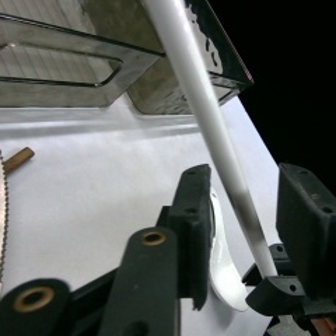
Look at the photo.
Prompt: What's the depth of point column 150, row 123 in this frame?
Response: 318 millimeters.

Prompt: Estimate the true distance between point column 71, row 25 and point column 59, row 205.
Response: 184 millimeters.

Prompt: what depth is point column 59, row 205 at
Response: 210 millimeters.

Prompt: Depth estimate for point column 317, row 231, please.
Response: 68 millimeters.

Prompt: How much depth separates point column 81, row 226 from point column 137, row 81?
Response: 85 millimeters.

